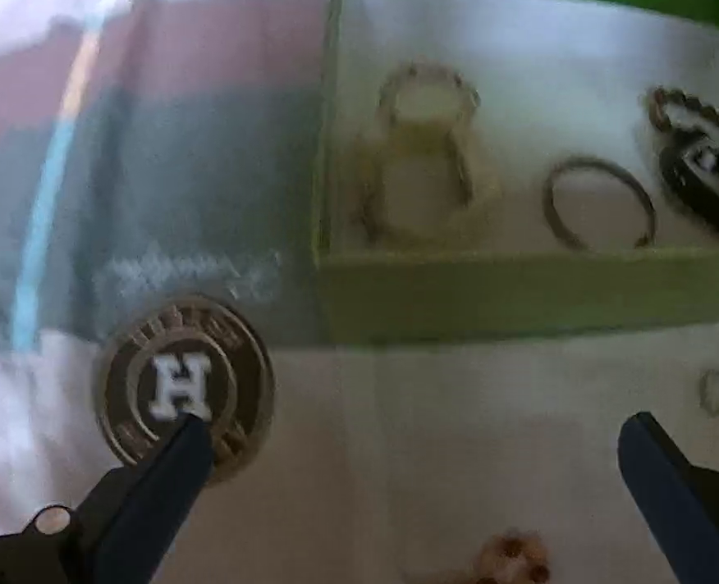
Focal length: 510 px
| the spot at pixel column 451, row 344 range from camera (metres) | 0.207 |
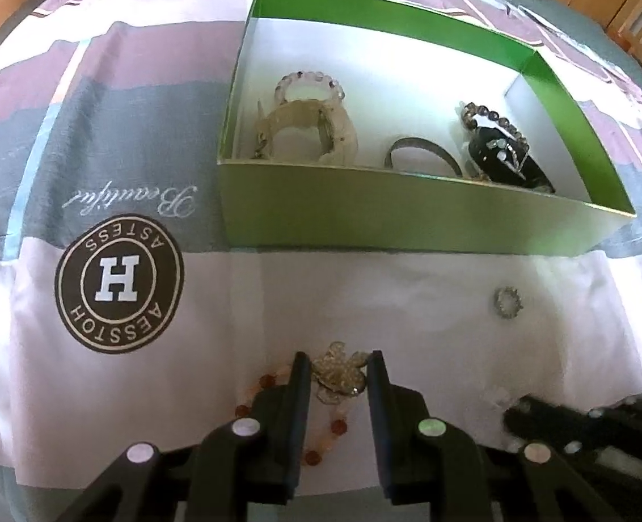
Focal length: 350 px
| the spot at pixel column 466, row 314 range from camera (metres) | 0.199 |
